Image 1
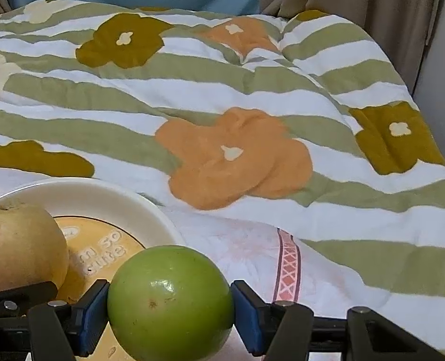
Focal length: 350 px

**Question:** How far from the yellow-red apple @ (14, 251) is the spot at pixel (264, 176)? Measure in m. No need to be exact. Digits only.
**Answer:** 0.45

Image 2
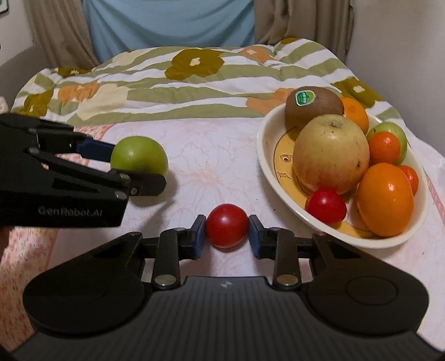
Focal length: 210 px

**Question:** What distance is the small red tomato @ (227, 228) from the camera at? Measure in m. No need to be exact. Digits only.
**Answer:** 0.13

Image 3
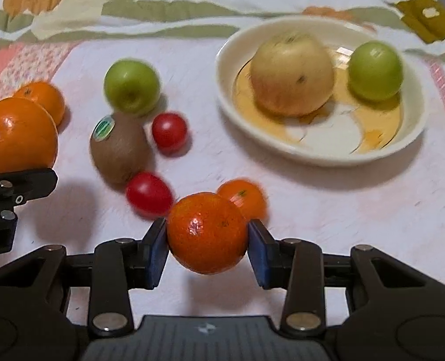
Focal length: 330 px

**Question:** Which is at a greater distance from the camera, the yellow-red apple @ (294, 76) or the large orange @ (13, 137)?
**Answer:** yellow-red apple

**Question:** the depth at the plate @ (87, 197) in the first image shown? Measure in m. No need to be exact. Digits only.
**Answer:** 0.26

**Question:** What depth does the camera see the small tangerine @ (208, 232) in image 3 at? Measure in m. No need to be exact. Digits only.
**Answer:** 0.12

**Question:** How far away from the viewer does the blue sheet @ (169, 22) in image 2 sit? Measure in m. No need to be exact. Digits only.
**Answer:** 1.07

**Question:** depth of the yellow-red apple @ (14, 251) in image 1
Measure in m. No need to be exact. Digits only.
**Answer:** 0.17

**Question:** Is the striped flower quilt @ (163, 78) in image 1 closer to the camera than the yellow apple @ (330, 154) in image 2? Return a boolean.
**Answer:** False

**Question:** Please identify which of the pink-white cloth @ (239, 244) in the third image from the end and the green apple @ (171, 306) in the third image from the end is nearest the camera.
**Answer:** green apple

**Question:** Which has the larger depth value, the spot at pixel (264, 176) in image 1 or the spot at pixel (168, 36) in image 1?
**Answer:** spot at pixel (168, 36) in image 1

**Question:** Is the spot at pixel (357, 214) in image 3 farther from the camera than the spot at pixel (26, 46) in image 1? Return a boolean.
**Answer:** False

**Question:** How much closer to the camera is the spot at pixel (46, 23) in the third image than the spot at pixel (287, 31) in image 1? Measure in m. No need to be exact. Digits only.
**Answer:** 0.24

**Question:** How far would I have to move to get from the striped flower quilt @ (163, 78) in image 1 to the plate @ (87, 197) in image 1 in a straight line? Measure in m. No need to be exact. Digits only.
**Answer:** 0.53

